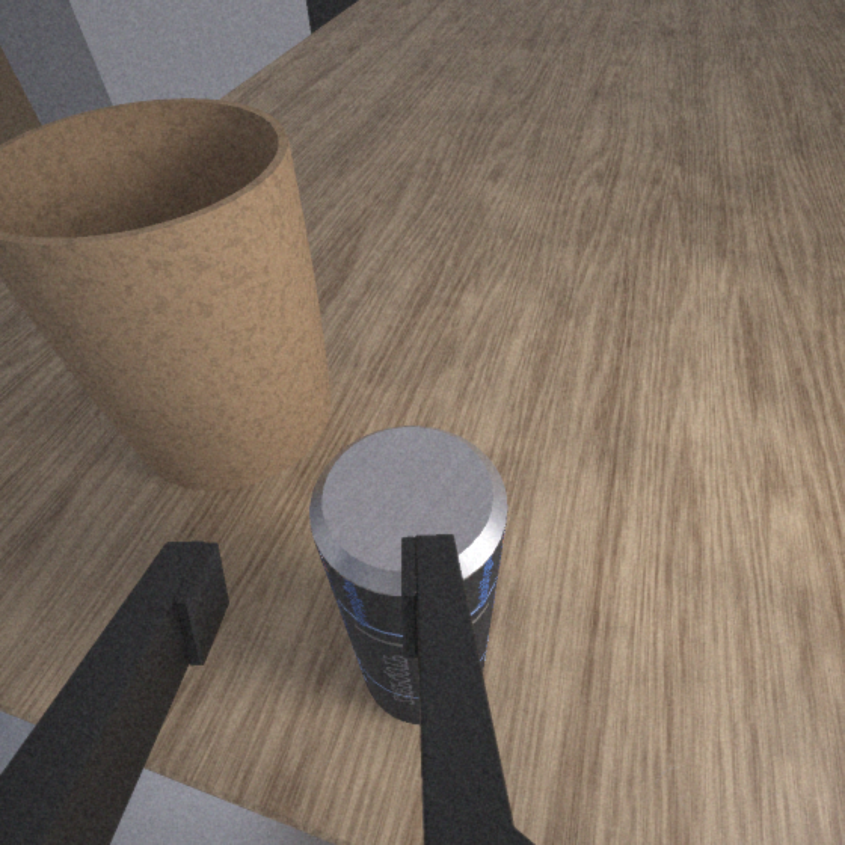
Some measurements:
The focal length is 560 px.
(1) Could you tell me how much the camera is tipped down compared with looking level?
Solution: 49°
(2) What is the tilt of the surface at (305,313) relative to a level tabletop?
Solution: 88°
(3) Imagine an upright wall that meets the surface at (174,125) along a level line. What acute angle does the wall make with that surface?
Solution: 0°
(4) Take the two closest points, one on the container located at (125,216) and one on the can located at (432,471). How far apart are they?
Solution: 10.0 cm
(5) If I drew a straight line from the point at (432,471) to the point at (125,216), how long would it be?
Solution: 25.4 cm
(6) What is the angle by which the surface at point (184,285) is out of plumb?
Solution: 0°
